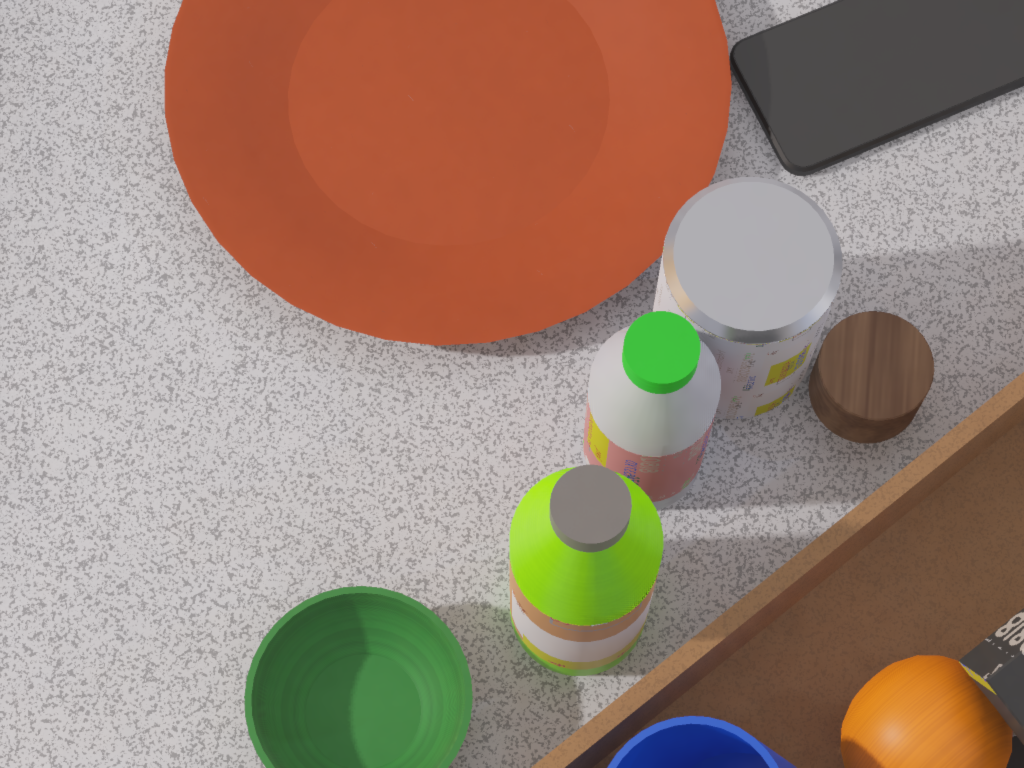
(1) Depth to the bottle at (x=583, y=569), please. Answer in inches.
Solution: 32.5 in
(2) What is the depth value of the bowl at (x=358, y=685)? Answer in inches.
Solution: 37.6 in
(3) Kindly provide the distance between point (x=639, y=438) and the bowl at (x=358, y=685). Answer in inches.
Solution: 6.9 in
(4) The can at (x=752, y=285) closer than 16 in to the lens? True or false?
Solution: False
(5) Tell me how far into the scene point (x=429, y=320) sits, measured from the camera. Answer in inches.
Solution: 39.0 in
